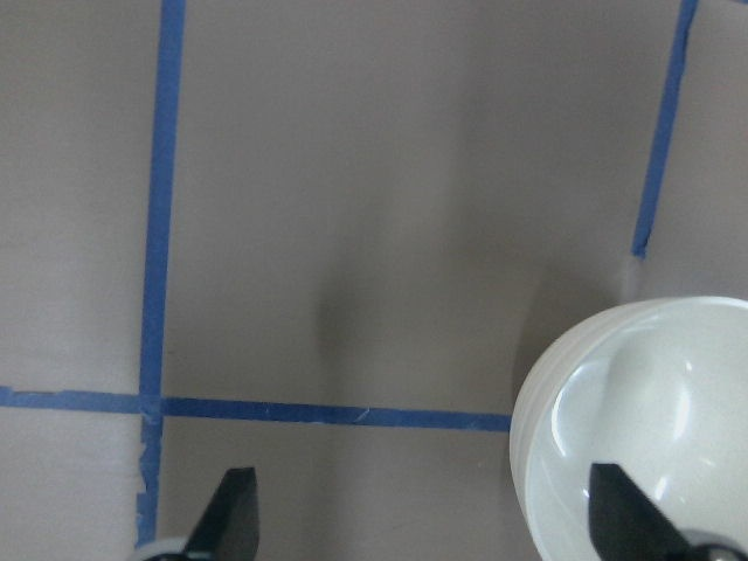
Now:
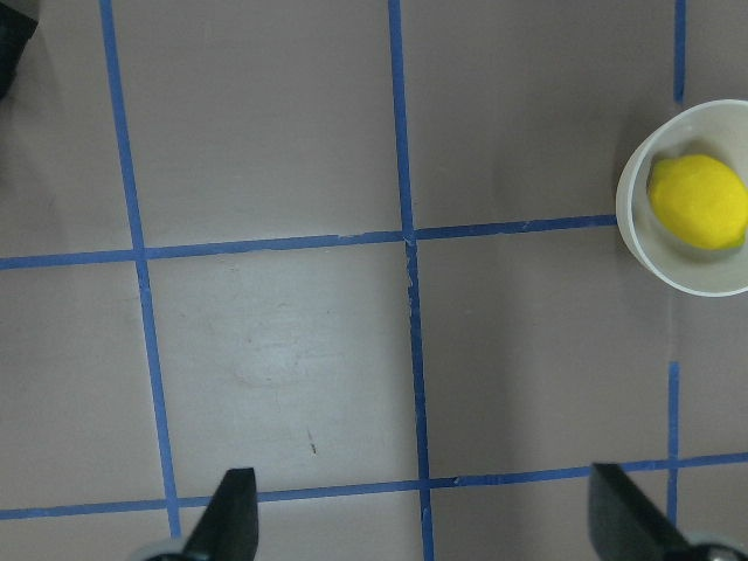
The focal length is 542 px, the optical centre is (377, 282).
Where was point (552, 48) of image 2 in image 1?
[454, 128]
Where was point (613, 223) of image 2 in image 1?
[504, 430]
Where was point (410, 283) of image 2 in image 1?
[143, 487]
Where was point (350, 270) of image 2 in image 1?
[27, 453]
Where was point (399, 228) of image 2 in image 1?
[132, 390]
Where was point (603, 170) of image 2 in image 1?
[504, 343]
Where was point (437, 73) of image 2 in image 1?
[244, 127]
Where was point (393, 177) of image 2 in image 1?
[133, 298]
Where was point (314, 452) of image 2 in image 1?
out of view
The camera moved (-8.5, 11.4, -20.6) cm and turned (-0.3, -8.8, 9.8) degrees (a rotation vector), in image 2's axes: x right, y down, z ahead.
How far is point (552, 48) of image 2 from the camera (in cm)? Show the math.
Match in image 1: (454, 128)
Lens distortion: small
Corrected for the turn = (454, 128) rotated by (0.3, 8.8, -9.8) degrees = (512, 102)
Shift in y = 102 − 48 = 54 px
Pixels from centre = 102 − 282 = -180 px
Depth = (focal length × move down − pixels from centre × move ahead) / shift = (542 × 11.4 − (-180) × (-20.6)) / 54 = (6178.8 − 3708) / 54 = 2470.8 / 54 = 45.8 cm
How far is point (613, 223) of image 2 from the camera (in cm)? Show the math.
Match in image 1: (504, 430)
Lens distortion: small
Corrected for the turn = (504, 430) rotated by (0.3, 8.8, -9.8) degrees = (620, 402)
Shift in y = 402 − 223 = 179 px
Pixels from centre = 402 − 282 = 120 px
Depth = (focal length × move down − pixels from centre × move ahead) / shift = (542 × 11.4 − 120 × (-20.6)) / 179 = (6178.8 − (-2472)) / 179 = 8650.8 / 179 = 48.3 cm
